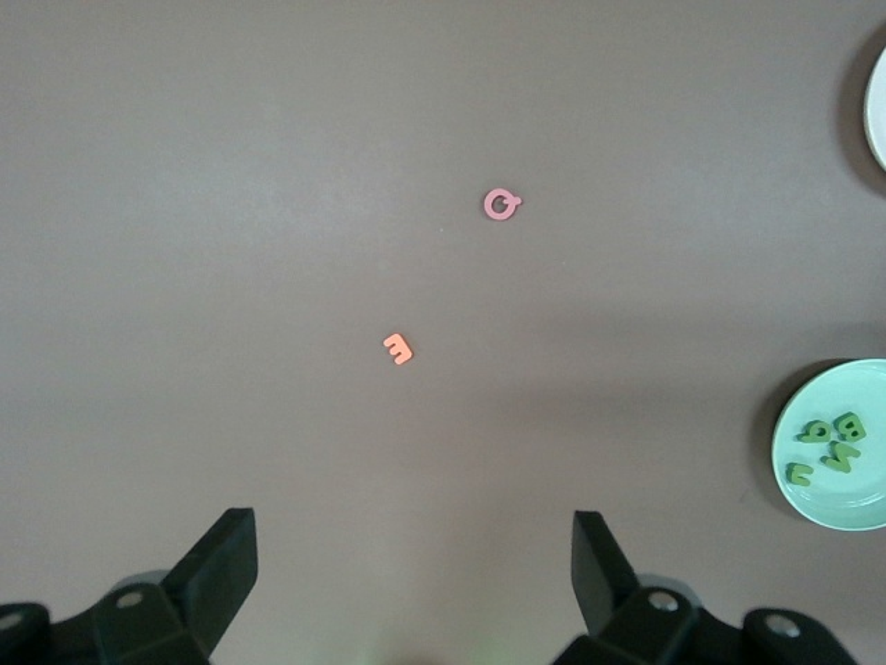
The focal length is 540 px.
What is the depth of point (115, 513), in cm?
64.7
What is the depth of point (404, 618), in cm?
66.1
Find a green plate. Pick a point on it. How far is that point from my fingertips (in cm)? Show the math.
Where the fingertips would meet: pixel (413, 541), depth ≈ 16.4 cm
Green plate: pixel (845, 401), depth ≈ 60.2 cm
Forward = object depth - fingertip depth = 60.2 - 16.4 = 43.8 cm
Right of the fingertips ≈ 46.0 cm
Down from the fingertips ≈ 0.9 cm
Distance = √(forward² + right² + down²) = √(43.8² + 46.0² + 0.9²) = 63.5 cm
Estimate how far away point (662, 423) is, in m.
0.61
